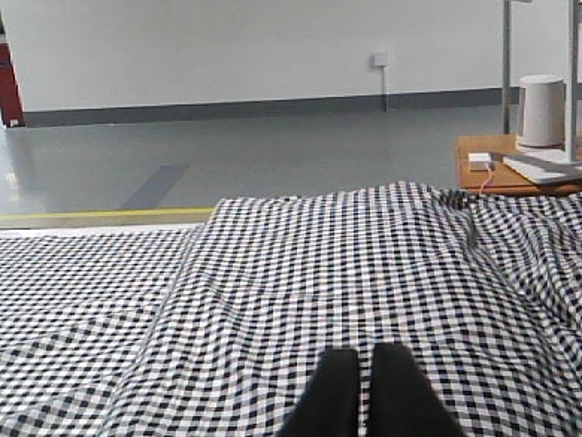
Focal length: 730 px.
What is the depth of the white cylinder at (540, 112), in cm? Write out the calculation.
Real span: about 18.4 cm
Edges: (539, 146), (542, 74)
Span in pixels = sqrt((542 - 539)^2 + (146 - 74)^2) = 72 px
Depth = focal length * real span / span in pixels = 730 * 18.4 / 72 = 186.6 cm
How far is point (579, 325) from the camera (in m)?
0.96
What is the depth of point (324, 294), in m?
1.04
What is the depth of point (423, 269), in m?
1.08
